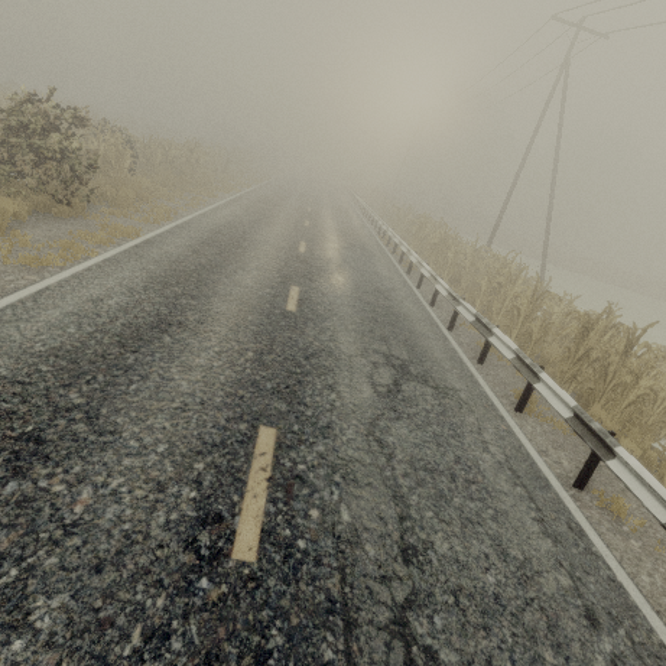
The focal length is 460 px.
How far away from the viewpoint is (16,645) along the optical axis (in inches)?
93.9

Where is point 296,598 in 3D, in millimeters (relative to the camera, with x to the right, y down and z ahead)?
(-239, 1792, 3009)

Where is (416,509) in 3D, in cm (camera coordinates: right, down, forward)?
(80, 167, 423)

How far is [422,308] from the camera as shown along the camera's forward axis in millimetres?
12227

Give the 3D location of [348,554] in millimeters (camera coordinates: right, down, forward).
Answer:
(129, 1730, 3494)

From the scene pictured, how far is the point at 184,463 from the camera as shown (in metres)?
4.02

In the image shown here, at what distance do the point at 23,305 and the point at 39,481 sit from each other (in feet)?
12.1

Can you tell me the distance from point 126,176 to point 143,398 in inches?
544

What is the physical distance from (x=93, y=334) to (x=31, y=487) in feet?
9.37

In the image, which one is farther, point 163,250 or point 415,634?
point 163,250

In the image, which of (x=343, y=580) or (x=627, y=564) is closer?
(x=343, y=580)

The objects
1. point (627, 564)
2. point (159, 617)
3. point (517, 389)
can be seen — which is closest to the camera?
point (159, 617)

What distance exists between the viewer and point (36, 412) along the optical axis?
4.22 m

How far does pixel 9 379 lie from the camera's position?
462 cm

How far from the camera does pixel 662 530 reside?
17.9 feet

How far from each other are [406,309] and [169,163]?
15.8 m

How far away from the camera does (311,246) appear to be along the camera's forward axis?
15541 mm

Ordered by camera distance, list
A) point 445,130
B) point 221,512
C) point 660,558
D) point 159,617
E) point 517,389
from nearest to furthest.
1. point 159,617
2. point 221,512
3. point 660,558
4. point 517,389
5. point 445,130

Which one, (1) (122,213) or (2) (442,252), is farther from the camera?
(2) (442,252)

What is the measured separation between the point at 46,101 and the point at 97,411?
10218 mm
